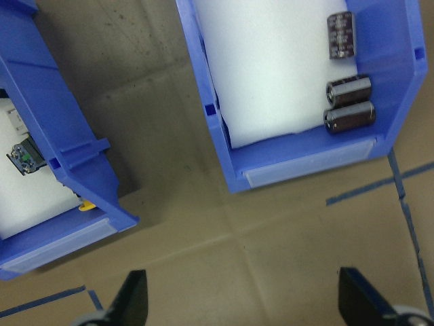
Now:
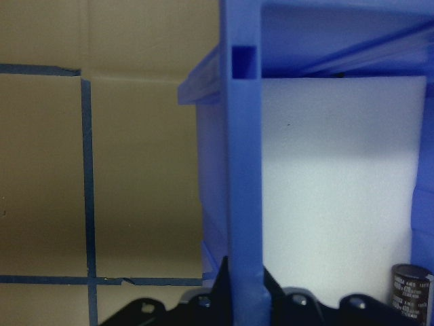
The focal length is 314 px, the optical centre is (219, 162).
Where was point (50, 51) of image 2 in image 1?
[62, 282]
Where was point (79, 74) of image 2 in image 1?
[85, 288]
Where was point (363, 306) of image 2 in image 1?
on the gripper
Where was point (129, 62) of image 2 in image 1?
[113, 269]
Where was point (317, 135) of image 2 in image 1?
out of view
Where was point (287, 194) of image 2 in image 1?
out of view
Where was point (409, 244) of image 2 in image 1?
out of view
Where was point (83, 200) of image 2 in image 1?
out of view
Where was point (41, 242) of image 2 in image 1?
out of view
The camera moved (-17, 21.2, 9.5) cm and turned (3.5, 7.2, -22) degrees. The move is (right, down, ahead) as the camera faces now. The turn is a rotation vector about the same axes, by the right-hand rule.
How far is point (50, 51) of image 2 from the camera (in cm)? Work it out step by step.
Same point in image 1: (62, 282)
Lens distortion: small
Without the rotation = (62, 282) rotated by (-3.5, -7.2, 22) degrees = (-36, 232)
Shift in y = 232 - 51 = 181 px
Pixels from centre = 232 - 162 = 70 px
Depth = (focal length * move down - pixels from centre * move ahead) / shift = (314 * 21.2 - 70 * 9.5) / 181 = (6656.8 - 665) / 181 = 5991.8 / 181 = 33.1 cm
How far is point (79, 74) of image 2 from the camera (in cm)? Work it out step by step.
Same point in image 1: (85, 288)
Lens distortion: small
Without the rotation = (85, 288) rotated by (-3.5, -7.2, 22) degrees = (-14, 247)
Shift in y = 247 - 74 = 173 px
Pixels from centre = 247 - 162 = 85 px
Depth = (focal length * move down - pixels from centre * move ahead) / shift = (314 * 21.2 - 85 * 9.5) / 173 = (6656.8 - 807.5) / 173 = 5849.3 / 173 = 33.8 cm
